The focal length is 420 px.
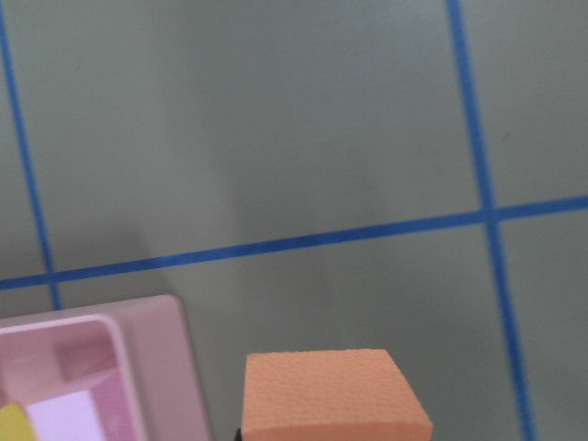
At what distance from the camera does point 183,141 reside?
14.50 inches

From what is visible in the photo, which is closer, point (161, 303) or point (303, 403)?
point (303, 403)

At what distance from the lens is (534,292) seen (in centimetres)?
31.5

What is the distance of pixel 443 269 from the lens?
328 mm

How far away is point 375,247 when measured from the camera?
33.8 cm

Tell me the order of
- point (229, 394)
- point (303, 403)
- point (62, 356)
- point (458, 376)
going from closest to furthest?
point (303, 403)
point (458, 376)
point (229, 394)
point (62, 356)

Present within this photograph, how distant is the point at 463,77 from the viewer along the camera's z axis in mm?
317

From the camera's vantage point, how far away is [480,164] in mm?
318

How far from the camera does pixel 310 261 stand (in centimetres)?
35.1

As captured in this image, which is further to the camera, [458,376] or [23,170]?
[23,170]

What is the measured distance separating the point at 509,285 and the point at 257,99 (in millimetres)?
245

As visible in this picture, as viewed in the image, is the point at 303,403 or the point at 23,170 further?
the point at 23,170

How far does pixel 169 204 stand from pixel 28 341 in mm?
202

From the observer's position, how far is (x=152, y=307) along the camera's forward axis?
1.087 ft

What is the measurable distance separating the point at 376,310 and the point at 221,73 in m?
0.234

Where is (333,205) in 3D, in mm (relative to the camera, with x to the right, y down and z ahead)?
(32, -11, 344)

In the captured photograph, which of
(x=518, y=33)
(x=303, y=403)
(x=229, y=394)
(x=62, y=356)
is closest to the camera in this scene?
(x=303, y=403)

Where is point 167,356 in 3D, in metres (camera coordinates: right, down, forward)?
(-0.100, 0.108, 0.333)

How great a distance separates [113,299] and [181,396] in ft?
0.375

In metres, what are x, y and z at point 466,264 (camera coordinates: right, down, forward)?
(0.132, 0.035, 0.324)

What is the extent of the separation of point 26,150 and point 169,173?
0.152 m

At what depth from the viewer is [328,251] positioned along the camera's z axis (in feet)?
1.138

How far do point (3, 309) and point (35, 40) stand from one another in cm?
26.2
